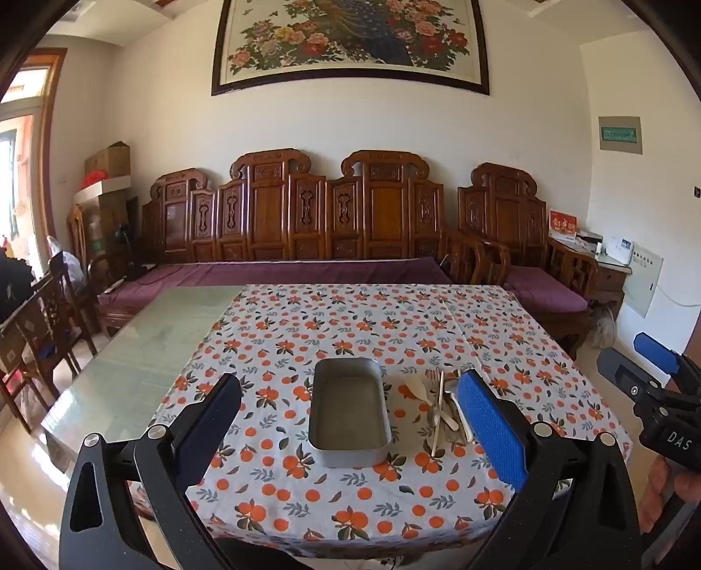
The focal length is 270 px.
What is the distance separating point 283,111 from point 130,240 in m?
1.318

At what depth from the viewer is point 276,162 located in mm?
1427

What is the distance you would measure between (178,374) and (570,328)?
164.9cm

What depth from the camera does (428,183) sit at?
1.453m

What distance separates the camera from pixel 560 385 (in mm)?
464

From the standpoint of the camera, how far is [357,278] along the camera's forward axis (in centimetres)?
128.7

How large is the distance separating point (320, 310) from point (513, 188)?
1.520 m

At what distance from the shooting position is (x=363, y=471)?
1.139ft

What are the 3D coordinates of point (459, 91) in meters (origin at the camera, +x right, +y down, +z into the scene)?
(0.687, -1.302, 1.225)

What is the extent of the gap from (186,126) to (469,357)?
2.066m

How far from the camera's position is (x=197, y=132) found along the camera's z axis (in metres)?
1.347

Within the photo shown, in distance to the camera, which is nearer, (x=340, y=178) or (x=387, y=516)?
(x=387, y=516)

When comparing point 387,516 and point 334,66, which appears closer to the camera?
point 387,516

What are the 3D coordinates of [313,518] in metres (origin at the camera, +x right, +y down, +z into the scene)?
(-0.050, 0.298, 0.272)

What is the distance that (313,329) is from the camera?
2.314 feet

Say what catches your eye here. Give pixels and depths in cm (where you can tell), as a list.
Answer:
- carved wooden sofa (307, 228): 153.2 cm
- orange-patterned tablecloth (351, 325): 72.0 cm
- glass-topped table (132, 351)
- empty grey metal tray (349, 409): 46.1 cm

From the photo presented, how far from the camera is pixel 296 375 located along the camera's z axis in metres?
0.544

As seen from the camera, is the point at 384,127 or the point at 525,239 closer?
the point at 384,127
